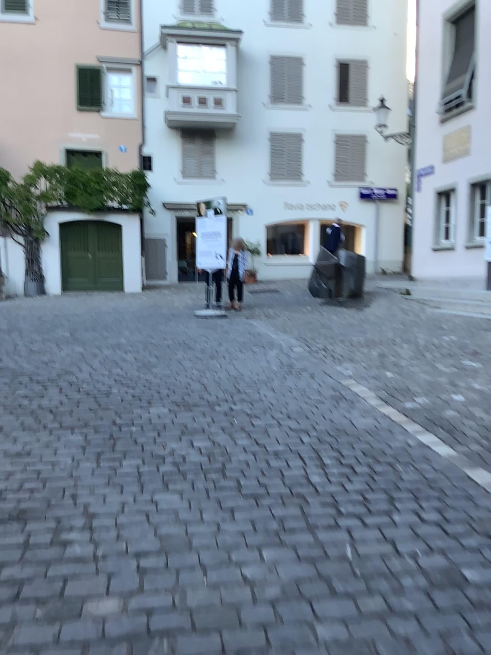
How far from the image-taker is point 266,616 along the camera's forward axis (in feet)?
6.42

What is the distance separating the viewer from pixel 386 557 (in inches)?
92.7

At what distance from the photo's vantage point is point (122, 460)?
11.0ft

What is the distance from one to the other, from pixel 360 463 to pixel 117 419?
1852 mm

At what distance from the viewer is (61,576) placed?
7.15 feet

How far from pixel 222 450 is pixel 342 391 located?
1.79 metres

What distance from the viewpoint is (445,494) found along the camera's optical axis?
2.99 meters

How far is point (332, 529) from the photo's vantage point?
2.58m

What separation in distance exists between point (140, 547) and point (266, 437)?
154cm

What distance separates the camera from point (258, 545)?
2.43 m

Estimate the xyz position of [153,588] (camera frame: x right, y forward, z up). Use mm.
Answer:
(-353, 2104, -1040)

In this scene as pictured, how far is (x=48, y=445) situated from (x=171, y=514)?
131 cm

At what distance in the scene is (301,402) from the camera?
4660 mm

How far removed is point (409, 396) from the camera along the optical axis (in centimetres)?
481

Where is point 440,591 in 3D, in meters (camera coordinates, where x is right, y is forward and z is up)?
(0.77, 2.14, -1.07)

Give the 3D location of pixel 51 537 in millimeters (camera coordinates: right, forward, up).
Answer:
(-877, 2459, -984)

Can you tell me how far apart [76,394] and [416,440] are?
2.88 meters
